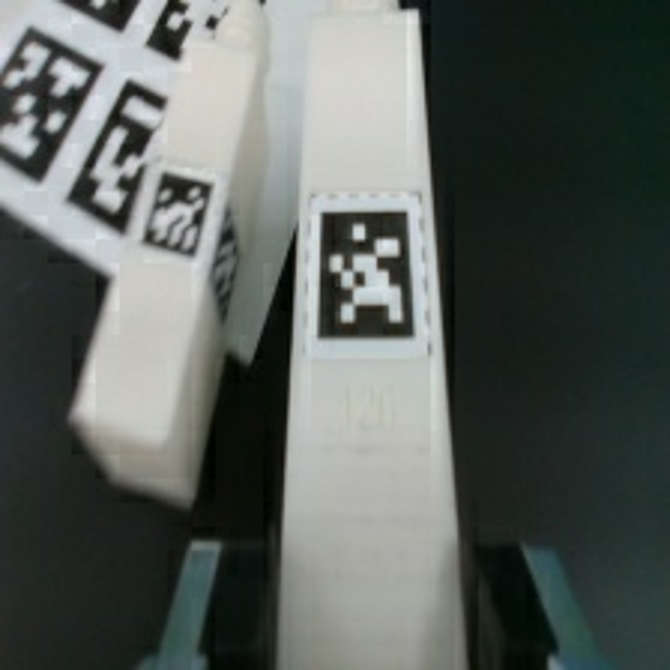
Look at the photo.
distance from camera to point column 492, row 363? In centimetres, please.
That's 18.7 centimetres.
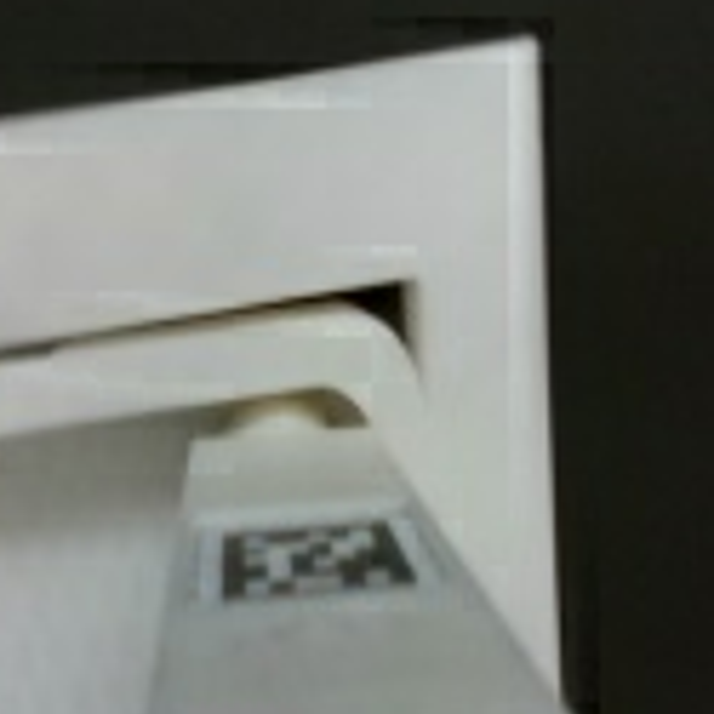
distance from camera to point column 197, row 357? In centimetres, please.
That's 14.9 centimetres.
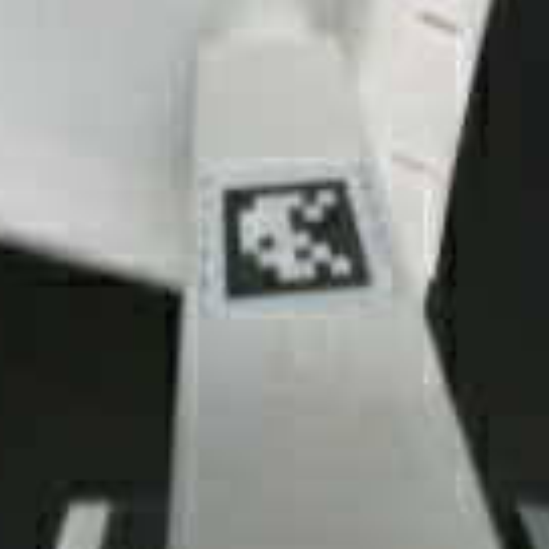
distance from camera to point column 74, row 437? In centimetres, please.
That's 19.4 centimetres.
